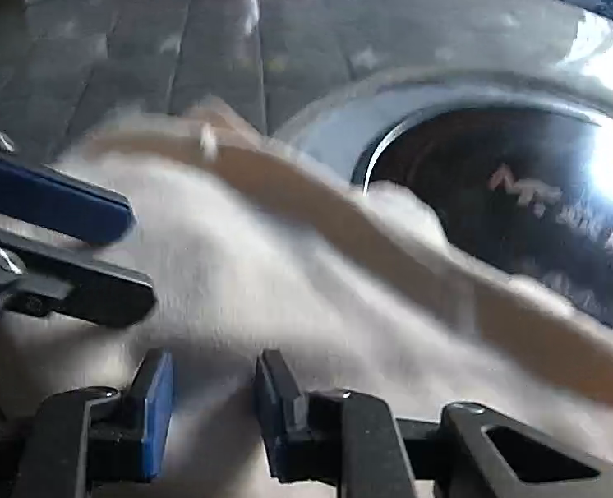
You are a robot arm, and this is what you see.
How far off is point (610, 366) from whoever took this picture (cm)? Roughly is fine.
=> 18
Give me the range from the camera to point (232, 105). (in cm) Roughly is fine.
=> 33
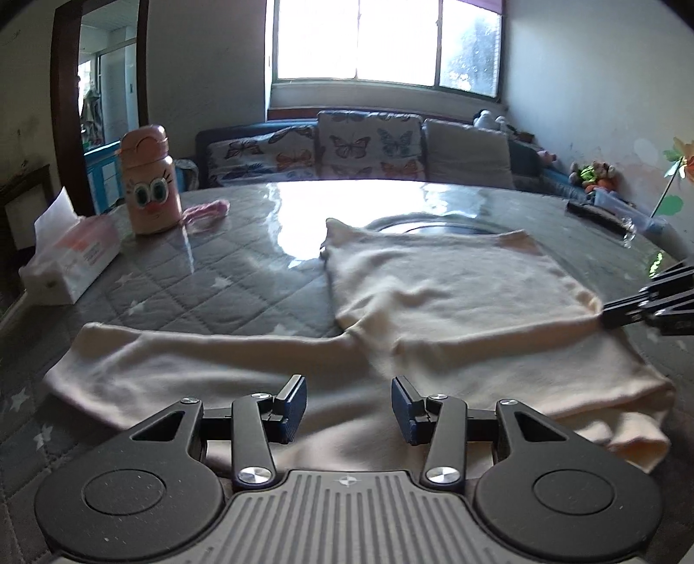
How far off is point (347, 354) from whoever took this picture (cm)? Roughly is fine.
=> 20
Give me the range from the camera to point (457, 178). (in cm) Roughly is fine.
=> 178
